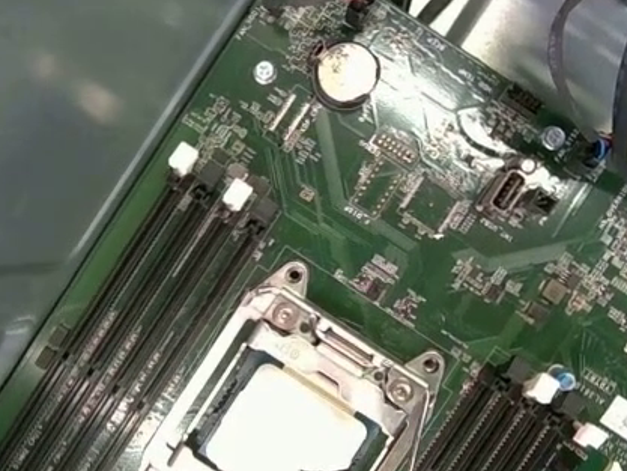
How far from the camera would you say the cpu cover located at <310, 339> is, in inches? About 7.9in.
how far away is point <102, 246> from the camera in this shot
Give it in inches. About 8.0in.
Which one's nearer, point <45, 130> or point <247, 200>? Going with point <45, 130>.
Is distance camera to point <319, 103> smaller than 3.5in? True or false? false
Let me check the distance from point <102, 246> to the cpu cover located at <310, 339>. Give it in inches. Somewhere around 3.1in.
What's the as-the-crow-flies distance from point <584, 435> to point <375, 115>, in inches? 4.9in
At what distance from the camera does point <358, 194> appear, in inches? It's roughly 8.1in from the lens.
